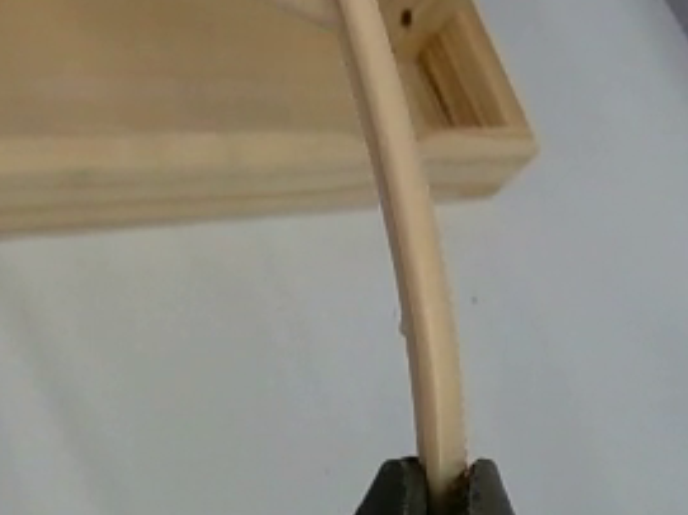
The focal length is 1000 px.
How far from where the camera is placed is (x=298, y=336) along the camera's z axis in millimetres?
476

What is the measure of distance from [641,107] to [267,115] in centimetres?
32.3

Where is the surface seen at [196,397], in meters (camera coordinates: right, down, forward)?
(-0.064, 0.061, 0.435)

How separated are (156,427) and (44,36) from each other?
0.645ft

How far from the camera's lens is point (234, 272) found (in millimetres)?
477

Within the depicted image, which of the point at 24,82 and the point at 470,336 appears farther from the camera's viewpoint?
the point at 470,336

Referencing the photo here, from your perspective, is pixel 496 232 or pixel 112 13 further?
pixel 496 232

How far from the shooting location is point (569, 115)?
675mm

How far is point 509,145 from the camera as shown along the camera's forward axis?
0.546 metres

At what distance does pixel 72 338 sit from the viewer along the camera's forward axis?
421 mm

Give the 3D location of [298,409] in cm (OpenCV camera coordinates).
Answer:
(-2.1, 7.0, 45.6)

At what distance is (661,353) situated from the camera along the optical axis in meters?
0.600

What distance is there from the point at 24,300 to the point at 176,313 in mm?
65

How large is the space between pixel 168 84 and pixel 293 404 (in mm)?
173

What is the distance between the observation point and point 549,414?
53.0 cm

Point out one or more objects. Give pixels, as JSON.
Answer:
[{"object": "pale curved hanger", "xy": [410, 270]}]

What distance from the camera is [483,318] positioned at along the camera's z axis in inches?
21.31

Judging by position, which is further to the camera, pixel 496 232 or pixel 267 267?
pixel 496 232
